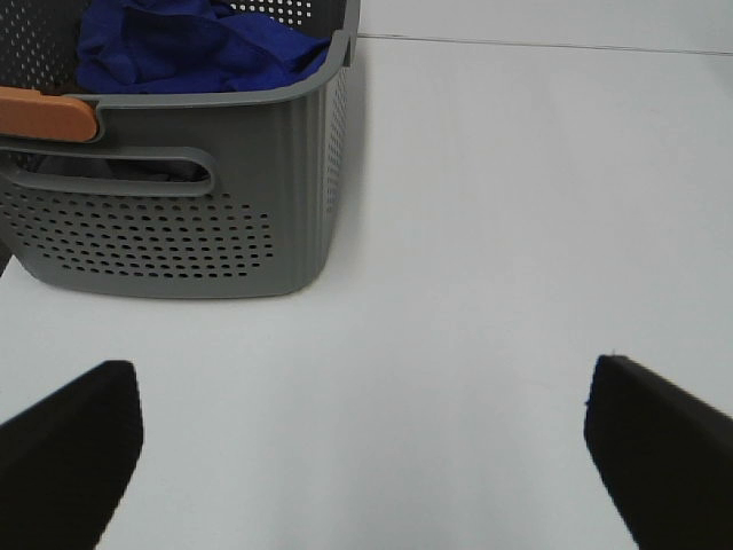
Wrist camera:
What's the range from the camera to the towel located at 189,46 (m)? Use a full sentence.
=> From the lens, the towel located at 189,46 is about 0.475 m away.
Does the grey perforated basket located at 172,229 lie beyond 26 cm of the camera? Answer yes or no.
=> yes
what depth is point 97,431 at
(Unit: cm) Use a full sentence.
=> Seen from the camera, point 97,431 lies at a depth of 10.2 cm.
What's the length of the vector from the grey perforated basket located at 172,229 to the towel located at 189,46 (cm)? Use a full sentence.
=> The towel located at 189,46 lies at a distance from the grey perforated basket located at 172,229 of about 19.6 cm.
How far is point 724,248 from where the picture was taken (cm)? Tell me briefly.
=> The camera is separated from point 724,248 by 48.7 cm.
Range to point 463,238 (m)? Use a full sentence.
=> The estimated depth of point 463,238 from the camera is 0.483 m.
